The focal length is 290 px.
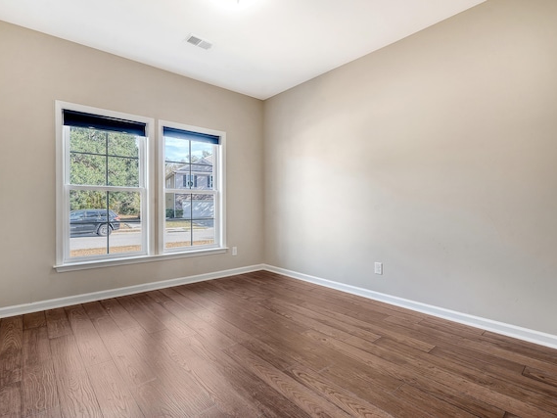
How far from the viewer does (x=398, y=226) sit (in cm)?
305

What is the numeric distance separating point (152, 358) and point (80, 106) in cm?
267

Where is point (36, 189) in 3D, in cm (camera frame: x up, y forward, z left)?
(19, 278, 238)

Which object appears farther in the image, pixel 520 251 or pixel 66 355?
pixel 520 251

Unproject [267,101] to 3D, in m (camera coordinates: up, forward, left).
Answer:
(1.74, 4.64, 0.18)

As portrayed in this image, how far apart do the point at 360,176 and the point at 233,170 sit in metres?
1.91

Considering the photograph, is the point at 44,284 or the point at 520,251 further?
the point at 44,284

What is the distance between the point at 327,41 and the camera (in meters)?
3.05

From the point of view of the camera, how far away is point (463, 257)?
2.62 metres

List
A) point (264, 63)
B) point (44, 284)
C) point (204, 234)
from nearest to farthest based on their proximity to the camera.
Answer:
1. point (44, 284)
2. point (264, 63)
3. point (204, 234)

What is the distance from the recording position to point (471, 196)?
258 cm

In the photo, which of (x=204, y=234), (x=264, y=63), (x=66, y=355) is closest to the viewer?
(x=66, y=355)

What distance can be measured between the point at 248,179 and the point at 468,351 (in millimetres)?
3385

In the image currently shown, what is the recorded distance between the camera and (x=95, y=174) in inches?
125

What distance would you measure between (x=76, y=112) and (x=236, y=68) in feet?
6.14

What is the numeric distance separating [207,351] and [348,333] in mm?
1144

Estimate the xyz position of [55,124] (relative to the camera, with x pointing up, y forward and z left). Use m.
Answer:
(0.86, 2.87, 2.27)

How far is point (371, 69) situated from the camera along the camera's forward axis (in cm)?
328

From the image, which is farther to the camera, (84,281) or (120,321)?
(84,281)

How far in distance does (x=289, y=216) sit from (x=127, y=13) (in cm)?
297

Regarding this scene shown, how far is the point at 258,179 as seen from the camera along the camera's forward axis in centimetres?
466

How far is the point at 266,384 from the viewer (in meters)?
1.70

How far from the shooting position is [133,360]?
1.93 metres
